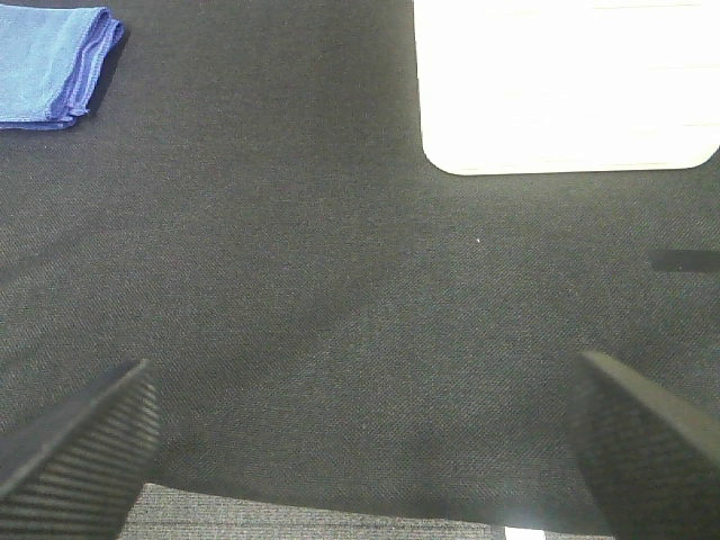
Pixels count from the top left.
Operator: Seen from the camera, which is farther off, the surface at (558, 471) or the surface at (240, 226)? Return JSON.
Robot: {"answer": "surface at (240, 226)"}
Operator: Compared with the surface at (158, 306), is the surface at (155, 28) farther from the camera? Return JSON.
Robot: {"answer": true}
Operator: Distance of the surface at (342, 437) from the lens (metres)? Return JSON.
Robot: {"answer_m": 0.334}
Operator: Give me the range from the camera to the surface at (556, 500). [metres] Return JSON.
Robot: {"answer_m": 0.310}
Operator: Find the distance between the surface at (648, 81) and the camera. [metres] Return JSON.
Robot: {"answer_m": 0.352}
